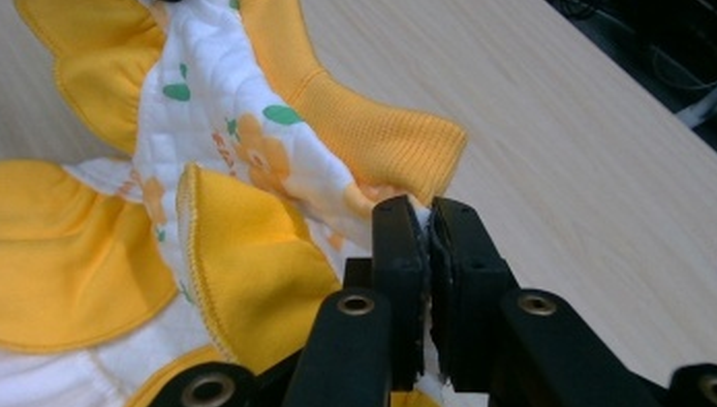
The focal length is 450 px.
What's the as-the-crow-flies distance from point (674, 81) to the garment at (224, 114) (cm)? about 176.2 cm
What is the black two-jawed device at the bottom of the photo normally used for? It is normally used for grasping and holding objects.
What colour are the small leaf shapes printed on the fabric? The printed leaf shapes are green.
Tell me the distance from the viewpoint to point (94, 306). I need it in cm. about 19.6 cm
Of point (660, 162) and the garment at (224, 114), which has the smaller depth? the garment at (224, 114)
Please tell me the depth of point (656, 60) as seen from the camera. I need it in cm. about 149.4 cm
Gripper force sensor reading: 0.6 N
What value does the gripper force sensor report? 0.6 N
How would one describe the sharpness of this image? Somewhat soft, with limited fine detail.
